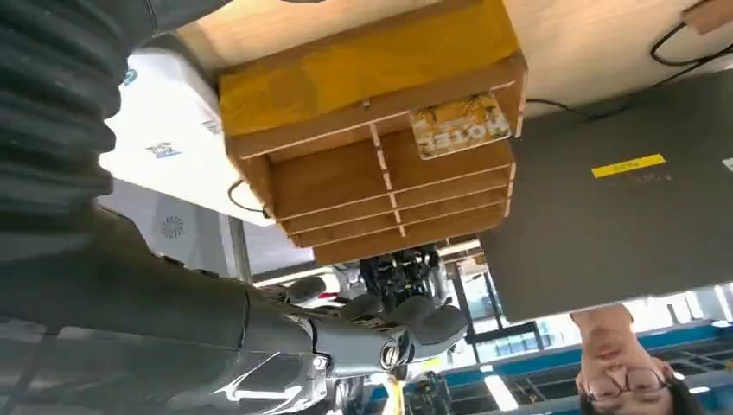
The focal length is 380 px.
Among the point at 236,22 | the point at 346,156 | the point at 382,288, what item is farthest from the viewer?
the point at 382,288

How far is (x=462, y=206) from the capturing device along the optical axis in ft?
1.162

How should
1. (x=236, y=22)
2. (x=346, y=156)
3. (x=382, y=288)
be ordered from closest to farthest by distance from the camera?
1. (x=236, y=22)
2. (x=346, y=156)
3. (x=382, y=288)

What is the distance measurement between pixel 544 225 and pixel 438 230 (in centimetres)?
12.2

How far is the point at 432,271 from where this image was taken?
2.385m

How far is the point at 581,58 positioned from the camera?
363 mm

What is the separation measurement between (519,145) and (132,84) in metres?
0.401

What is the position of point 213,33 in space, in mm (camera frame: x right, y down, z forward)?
(-100, -115, 241)

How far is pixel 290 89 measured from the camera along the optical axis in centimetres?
26.2

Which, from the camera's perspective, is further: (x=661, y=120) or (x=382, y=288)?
(x=382, y=288)

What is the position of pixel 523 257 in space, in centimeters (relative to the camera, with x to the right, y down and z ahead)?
(16.3, 4.9, 38.9)

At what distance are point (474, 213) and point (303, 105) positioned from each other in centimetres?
20.0

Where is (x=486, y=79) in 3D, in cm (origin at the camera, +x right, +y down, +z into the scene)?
(7.7, -8.4, 23.9)

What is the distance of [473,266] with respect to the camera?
203.93 inches

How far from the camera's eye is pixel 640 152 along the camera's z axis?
0.422 metres

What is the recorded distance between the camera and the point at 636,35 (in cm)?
34.6

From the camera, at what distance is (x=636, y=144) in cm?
42.7

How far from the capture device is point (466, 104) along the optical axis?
0.789 feet

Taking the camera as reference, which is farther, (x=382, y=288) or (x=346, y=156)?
(x=382, y=288)

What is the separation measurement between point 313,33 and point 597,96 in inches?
14.73

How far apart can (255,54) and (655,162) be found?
430 millimetres

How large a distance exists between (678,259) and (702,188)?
0.299ft

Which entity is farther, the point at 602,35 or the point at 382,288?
the point at 382,288
